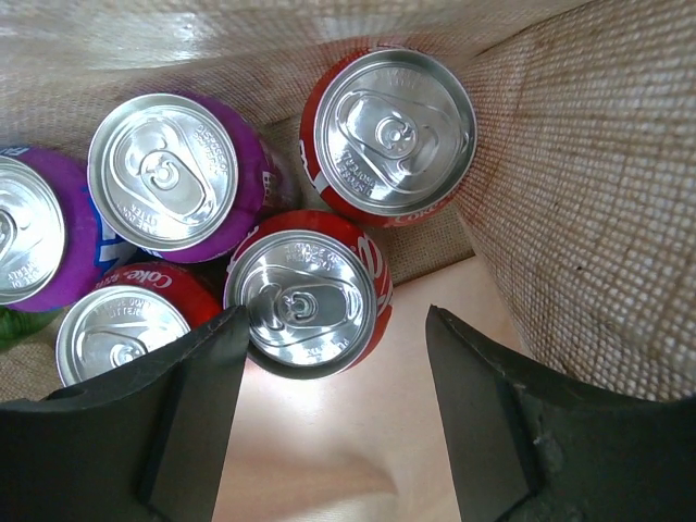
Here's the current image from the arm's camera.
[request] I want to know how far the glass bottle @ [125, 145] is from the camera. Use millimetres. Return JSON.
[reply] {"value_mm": null}
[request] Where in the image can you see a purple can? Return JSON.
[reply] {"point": [164, 175]}
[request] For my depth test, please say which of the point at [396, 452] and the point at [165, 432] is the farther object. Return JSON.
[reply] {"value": "point at [396, 452]"}
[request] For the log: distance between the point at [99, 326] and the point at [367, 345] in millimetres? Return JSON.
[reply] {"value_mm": 95}
